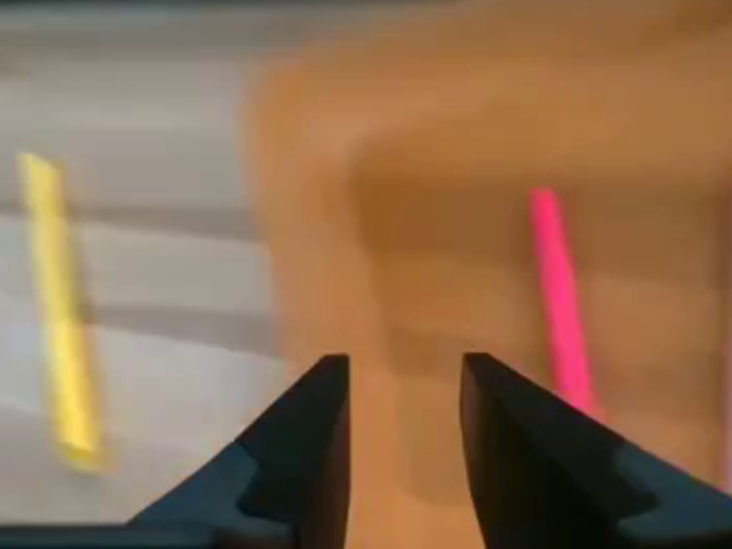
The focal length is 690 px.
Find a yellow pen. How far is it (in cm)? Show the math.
Position in the image: (55, 307)
Edge pixels: (41, 158), (83, 468)
Size in the image = √((83 − 41)² + (468 − 158)²) = 313 px
Real size ≈ 14.0 cm
Depth = focal length × real size ÷ size in the image = 690 × 14.0 ÷ 313 = 30.9 cm
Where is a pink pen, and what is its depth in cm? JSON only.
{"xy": [560, 296], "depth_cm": 23.2}
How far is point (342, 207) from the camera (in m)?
0.26
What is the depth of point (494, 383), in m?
0.09
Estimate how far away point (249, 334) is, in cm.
27.4
